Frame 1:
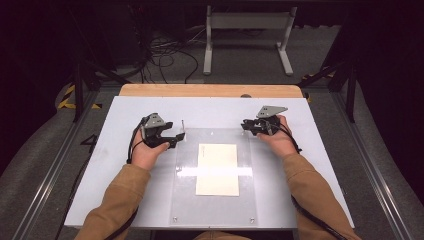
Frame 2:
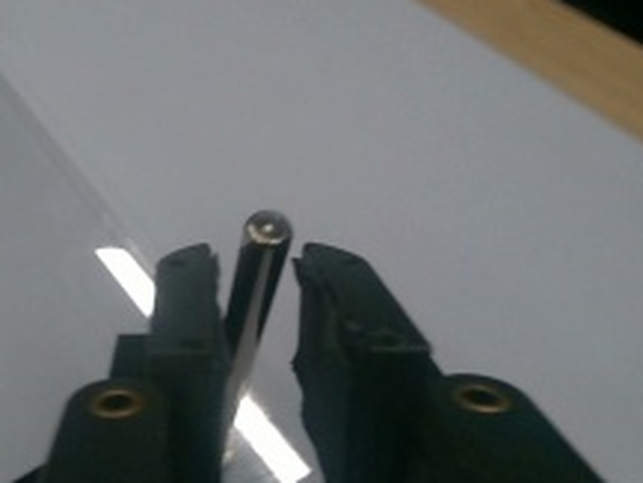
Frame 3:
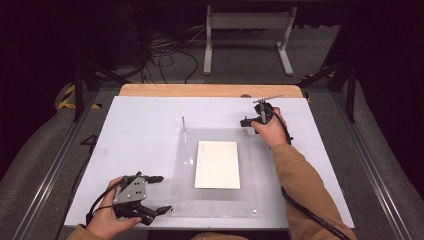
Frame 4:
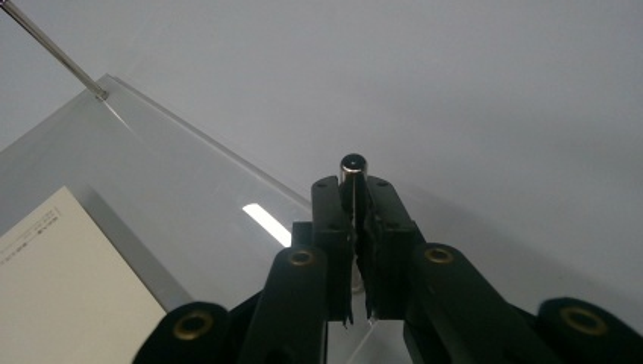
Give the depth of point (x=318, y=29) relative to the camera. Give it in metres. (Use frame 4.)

0.193 m

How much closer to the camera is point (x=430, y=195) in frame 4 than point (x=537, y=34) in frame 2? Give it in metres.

0.184 m

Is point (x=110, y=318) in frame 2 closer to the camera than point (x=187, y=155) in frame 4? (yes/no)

Yes

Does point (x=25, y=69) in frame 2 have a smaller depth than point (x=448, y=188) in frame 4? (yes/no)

No

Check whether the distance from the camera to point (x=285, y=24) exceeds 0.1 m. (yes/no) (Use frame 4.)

Yes

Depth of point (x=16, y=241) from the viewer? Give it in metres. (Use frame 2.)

0.154 m

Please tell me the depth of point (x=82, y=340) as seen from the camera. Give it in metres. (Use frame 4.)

0.154 m

